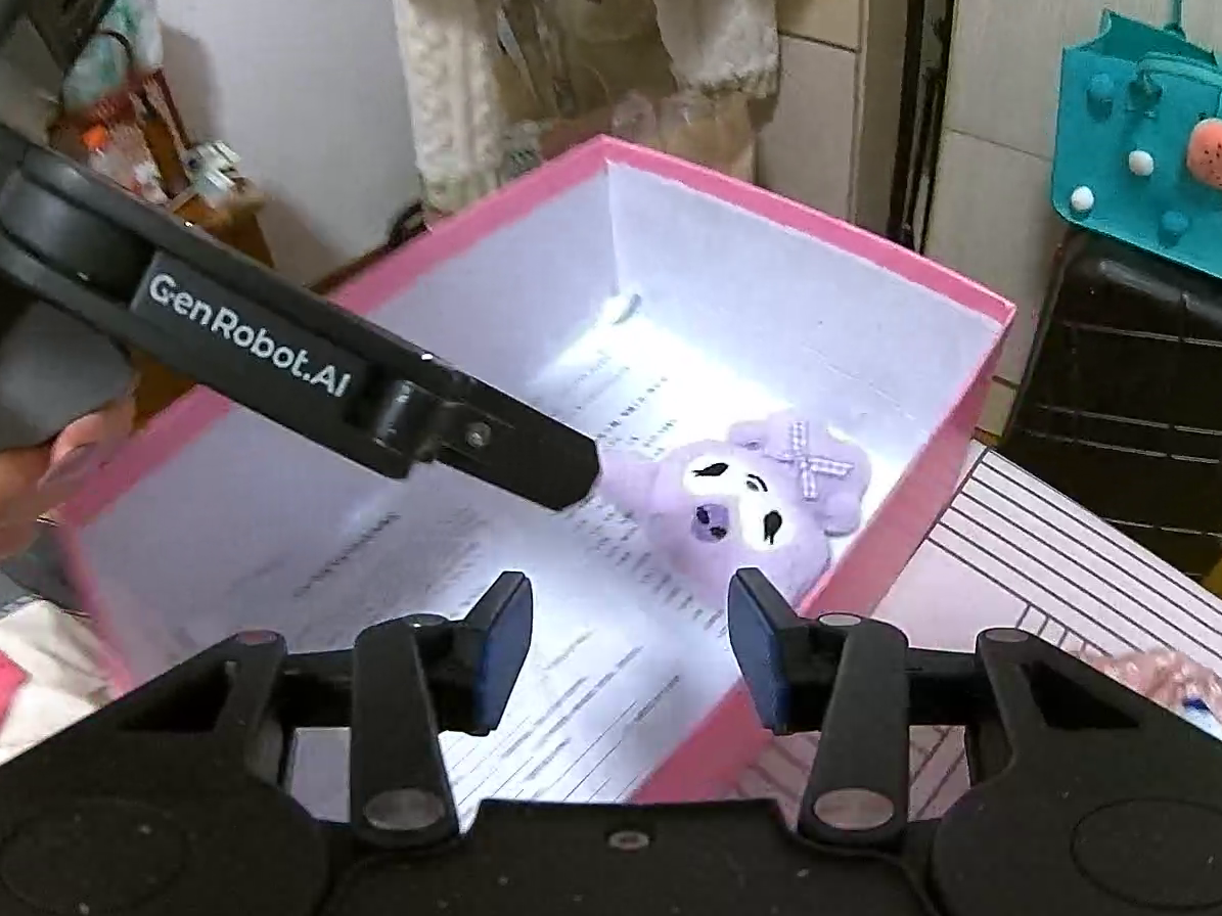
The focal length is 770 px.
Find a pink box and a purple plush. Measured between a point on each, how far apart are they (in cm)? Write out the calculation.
Pink box: at (651, 298), depth ≈ 39.1 cm
Purple plush: at (709, 505), depth ≈ 28.7 cm
Offset in the image plane ≈ 9.7 cm
Depth offset = 39.1 - 28.7 = 10.4 cm
Straight-line distance = √(offset in the image plane² + depth offset²) = √(9.7² + 10.4²) = 14.2 cm
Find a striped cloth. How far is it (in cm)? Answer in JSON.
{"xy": [1015, 556], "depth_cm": 29.9}
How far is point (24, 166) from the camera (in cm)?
9.0
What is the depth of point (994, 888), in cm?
4.2
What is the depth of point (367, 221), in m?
1.489
